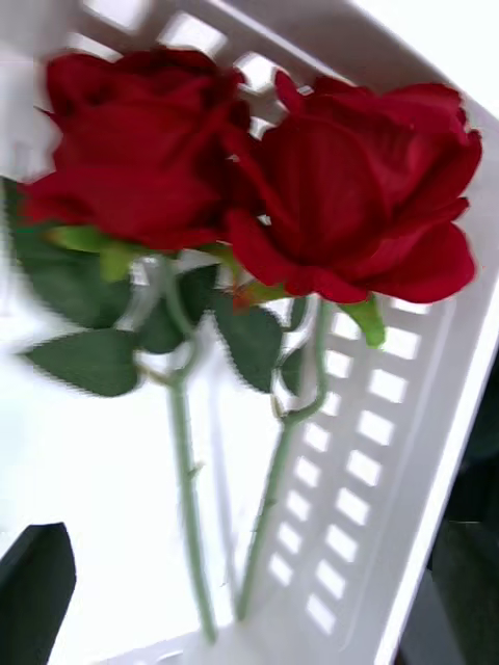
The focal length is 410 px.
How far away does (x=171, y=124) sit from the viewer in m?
0.121

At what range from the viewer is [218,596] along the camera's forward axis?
289 millimetres

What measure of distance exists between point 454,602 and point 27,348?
17.2cm

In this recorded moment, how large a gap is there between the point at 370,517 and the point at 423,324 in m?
0.113

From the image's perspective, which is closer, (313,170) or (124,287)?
(313,170)

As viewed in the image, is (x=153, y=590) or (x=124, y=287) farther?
(x=153, y=590)

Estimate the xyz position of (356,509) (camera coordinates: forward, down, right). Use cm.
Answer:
(23.9, 10.4, 6.6)

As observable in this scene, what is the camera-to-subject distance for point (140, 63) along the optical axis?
14.2 cm

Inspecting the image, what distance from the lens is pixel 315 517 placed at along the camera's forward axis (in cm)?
26.3

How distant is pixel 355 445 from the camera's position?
0.245 m

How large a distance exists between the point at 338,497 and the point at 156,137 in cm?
22.1

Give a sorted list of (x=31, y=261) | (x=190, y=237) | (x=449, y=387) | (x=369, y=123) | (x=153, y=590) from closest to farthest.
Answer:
1. (x=369, y=123)
2. (x=190, y=237)
3. (x=31, y=261)
4. (x=449, y=387)
5. (x=153, y=590)

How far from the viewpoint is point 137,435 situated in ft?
0.750

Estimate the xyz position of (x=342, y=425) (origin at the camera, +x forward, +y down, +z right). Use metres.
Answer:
(0.253, 0.057, 0.061)

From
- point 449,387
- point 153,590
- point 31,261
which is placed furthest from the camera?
point 153,590

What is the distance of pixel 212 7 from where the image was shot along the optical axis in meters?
0.117

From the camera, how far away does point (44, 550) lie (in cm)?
8.9

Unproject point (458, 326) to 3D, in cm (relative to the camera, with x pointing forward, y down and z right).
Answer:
(20.2, -0.4, 10.7)

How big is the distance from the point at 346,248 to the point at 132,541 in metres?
0.214

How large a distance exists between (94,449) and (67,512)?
3.8 centimetres

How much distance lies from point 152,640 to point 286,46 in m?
0.334

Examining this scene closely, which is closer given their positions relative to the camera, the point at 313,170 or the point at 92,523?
the point at 313,170

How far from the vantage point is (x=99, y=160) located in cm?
12.4
